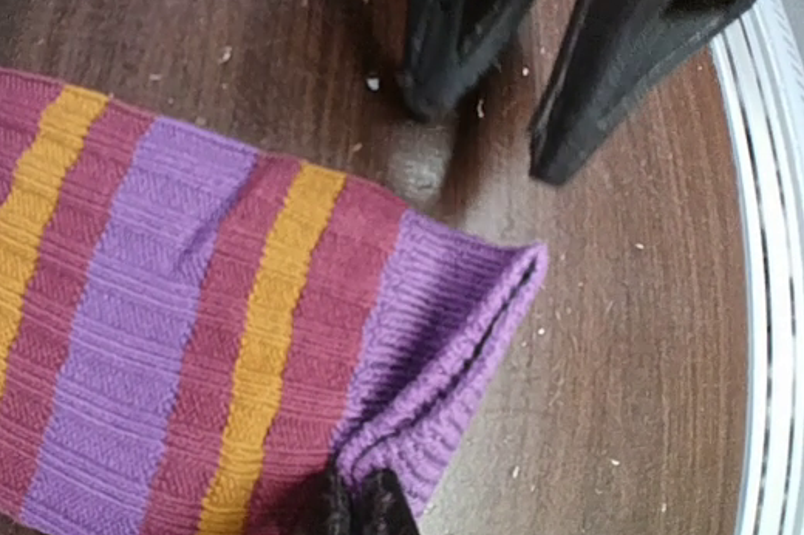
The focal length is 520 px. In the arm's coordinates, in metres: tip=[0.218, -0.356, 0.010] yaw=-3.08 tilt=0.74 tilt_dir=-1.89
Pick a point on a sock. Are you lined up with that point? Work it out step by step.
Sock: at (126, 320)
Spot straight below the gripper: (346, 486)
Offset right in the image ≈ -0.044 m
Offset up in the image ≈ 0.033 m
Image right, in the arm's axes = (cos(yaw), sin(yaw)) = (cos(-3.08), sin(-3.08)) = (-0.998, -0.062)
Image up, in the arm's axes = (-sin(yaw), cos(yaw)) = (0.062, -0.998)
Move = offset right × image right + offset up × image up = -0.044 × (-0.998, -0.062) + 0.033 × (0.062, -0.998) = (0.046, -0.030) m
New position = tip + move = (0.218, -0.356) + (0.046, -0.030) = (0.264, -0.386) m
Length of the move = √(0.046² + (-0.030)²) = 0.055 m
Lined up (within 0.02 m)? 0.055 ≥ 0.02, so no
